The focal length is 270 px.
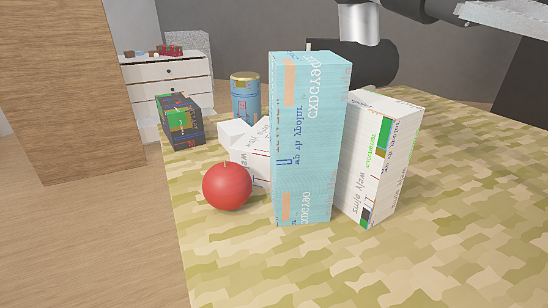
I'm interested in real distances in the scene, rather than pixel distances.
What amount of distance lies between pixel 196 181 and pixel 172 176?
0.160ft

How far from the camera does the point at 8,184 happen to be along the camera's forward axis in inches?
69.63

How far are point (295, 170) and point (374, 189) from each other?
0.098 m

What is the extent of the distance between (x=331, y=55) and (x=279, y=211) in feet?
0.646

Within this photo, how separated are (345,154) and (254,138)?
0.162m

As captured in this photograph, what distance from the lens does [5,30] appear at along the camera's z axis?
4.394 ft

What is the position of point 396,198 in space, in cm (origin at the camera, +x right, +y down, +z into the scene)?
(16.5, 6.1, 35.8)

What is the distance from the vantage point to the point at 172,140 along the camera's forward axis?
516mm

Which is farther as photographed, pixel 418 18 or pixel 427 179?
pixel 427 179

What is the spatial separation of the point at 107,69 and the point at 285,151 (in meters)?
1.722

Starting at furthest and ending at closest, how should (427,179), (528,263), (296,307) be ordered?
(427,179) > (528,263) > (296,307)

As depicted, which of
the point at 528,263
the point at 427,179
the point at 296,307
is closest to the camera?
the point at 296,307

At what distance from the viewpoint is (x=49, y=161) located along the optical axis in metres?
1.690

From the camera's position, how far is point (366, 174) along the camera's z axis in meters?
0.320

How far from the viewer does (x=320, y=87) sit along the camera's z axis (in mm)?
264

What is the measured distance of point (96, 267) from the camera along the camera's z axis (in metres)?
1.221

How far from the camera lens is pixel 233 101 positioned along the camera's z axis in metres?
0.580

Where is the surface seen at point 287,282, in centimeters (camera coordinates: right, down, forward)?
(1.5, 13.8, 28.4)

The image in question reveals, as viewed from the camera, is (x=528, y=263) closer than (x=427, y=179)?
Yes

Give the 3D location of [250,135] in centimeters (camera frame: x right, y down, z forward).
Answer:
(-4.0, -3.2, 44.9)

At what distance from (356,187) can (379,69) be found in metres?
0.236

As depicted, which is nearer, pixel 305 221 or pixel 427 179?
pixel 305 221

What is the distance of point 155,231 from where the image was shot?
1.410 meters
